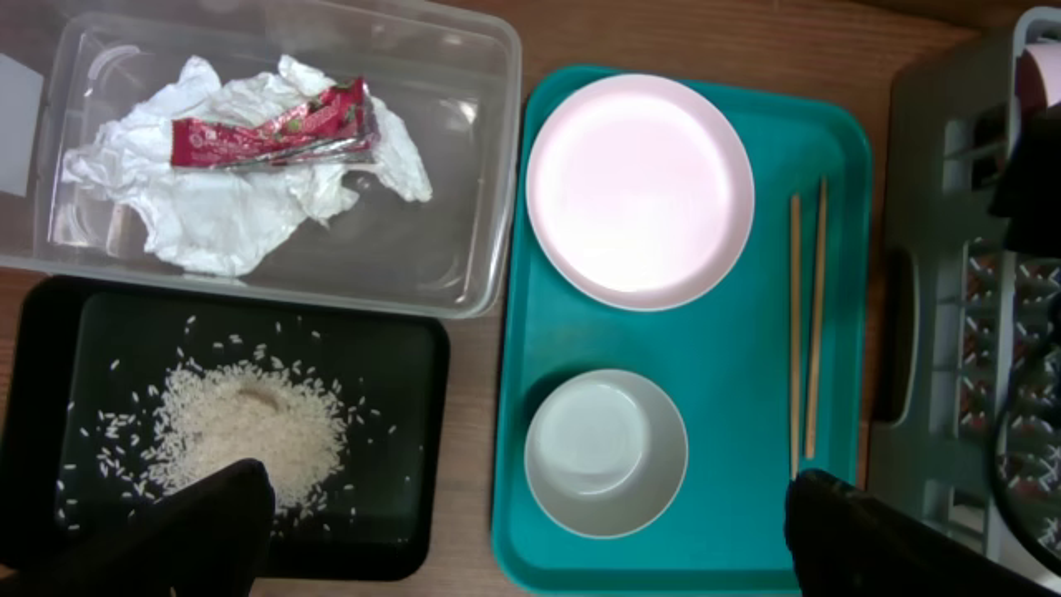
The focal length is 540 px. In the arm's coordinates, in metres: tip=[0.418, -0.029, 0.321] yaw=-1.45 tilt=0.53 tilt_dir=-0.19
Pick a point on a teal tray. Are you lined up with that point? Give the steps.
Teal tray: at (708, 347)
Going straight down, the gripper lands at: (456, 363)
Offset right in the picture ≈ 0.208 m
Offset up in the picture ≈ 0.012 m
Picture right, in the arm's axes = (cos(yaw), sin(yaw)) = (cos(-1.45), sin(-1.45)) = (0.121, -0.993)
Picture up, in the arm's axes = (-sin(yaw), cos(yaw)) = (0.993, 0.121)
Move = offset right × picture right + offset up × picture up = 0.208 × (0.121, -0.993) + 0.012 × (0.993, 0.121) = (0.037, -0.205) m
Target = tip + move = (0.418, -0.029) + (0.037, -0.205) = (0.455, -0.234) m
Length of the move = √(0.037² + (-0.205)²) = 0.208 m
Lined up (within 0.02 m)? 0.208 ≥ 0.02, so no
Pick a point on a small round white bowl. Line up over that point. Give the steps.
Small round white bowl: at (605, 455)
Going straight down, the gripper lands at: (456, 363)
Offset right in the picture ≈ 0.119 m
Offset up in the picture ≈ -0.074 m
Picture right, in the arm's axes = (cos(yaw), sin(yaw)) = (cos(-1.45), sin(-1.45)) = (0.121, -0.993)
Picture up, in the arm's axes = (-sin(yaw), cos(yaw)) = (0.993, 0.121)
Move = offset right × picture right + offset up × picture up = 0.119 × (0.121, -0.993) + (-0.074) × (0.993, 0.121) = (-0.059, -0.127) m
Target = tip + move = (0.418, -0.029) + (-0.059, -0.127) = (0.359, -0.156) m
Length of the move = √((-0.059)² + (-0.127)²) = 0.140 m
Lined up already (within 0.02 m)? 0.140 ≥ 0.02, so no
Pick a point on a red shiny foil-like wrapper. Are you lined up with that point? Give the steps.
Red shiny foil-like wrapper: at (325, 131)
Going straight down, the gripper lands at: (456, 363)
Offset right in the picture ≈ -0.092 m
Offset up in the picture ≈ 0.158 m
Picture right, in the arm's axes = (cos(yaw), sin(yaw)) = (cos(-1.45), sin(-1.45)) = (0.121, -0.993)
Picture up, in the arm's axes = (-sin(yaw), cos(yaw)) = (0.993, 0.121)
Move = offset right × picture right + offset up × picture up = -0.092 × (0.121, -0.993) + 0.158 × (0.993, 0.121) = (0.146, 0.110) m
Target = tip + move = (0.418, -0.029) + (0.146, 0.110) = (0.564, 0.081) m
Length of the move = √(0.146² + 0.110²) = 0.183 m
Lined up (within 0.02 m)? 0.183 ≥ 0.02, so no
